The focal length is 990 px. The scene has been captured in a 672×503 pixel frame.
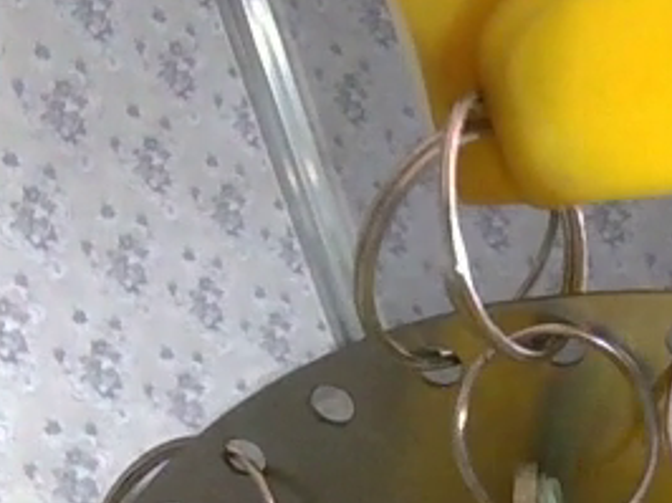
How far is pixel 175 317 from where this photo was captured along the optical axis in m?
0.883

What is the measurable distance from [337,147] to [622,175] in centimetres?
88.0

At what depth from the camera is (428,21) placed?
0.283 feet

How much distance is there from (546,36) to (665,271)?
749mm

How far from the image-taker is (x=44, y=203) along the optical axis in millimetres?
804

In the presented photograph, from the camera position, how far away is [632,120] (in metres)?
0.079

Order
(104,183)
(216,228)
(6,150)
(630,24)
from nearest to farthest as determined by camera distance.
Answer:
(630,24)
(6,150)
(104,183)
(216,228)

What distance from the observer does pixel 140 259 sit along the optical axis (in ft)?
2.826

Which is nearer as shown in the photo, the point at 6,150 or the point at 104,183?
the point at 6,150

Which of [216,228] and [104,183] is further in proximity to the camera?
[216,228]

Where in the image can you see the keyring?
(367, 259)

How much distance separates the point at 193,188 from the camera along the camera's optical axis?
904 mm

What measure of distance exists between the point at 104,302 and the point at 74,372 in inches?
2.42

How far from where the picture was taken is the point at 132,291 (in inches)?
33.61

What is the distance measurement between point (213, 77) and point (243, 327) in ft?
0.745

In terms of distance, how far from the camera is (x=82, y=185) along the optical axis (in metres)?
0.827

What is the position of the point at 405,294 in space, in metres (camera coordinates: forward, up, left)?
(0.981, -0.043, -0.070)

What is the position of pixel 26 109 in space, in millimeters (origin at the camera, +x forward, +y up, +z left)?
(798, 105, 228)
